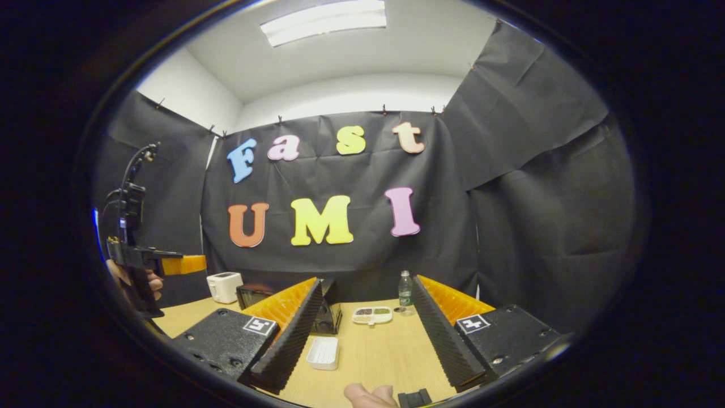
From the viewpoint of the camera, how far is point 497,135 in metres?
0.62

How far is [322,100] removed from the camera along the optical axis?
1461 millimetres

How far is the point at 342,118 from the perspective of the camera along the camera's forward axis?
1.12 meters

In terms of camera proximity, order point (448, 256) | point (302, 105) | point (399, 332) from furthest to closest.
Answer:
point (302, 105) > point (448, 256) > point (399, 332)

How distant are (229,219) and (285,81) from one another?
1.86m

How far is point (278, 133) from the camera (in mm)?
1075

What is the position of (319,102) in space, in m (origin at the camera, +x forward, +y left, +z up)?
(1.456, 0.440, 1.171)

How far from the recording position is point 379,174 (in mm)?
1003

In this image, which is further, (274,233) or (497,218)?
(274,233)

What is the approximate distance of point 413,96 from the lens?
145.4 centimetres

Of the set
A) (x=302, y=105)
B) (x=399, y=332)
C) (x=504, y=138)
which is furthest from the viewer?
(x=302, y=105)

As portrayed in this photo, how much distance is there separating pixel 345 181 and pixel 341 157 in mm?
177

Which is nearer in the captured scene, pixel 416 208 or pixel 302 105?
pixel 416 208

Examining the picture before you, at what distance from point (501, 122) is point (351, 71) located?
1.86 m

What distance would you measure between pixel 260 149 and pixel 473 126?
1341 millimetres

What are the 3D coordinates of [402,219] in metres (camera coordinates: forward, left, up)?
(0.940, -0.205, -0.067)

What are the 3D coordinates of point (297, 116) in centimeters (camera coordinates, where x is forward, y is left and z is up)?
(114.1, 50.2, 78.1)

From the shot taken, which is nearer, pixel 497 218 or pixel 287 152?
pixel 497 218

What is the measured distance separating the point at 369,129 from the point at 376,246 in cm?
83.5

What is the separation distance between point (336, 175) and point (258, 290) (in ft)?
2.55

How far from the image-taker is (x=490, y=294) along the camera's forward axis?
27.58 inches

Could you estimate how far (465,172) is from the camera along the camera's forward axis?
0.94m

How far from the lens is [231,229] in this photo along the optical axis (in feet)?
2.91
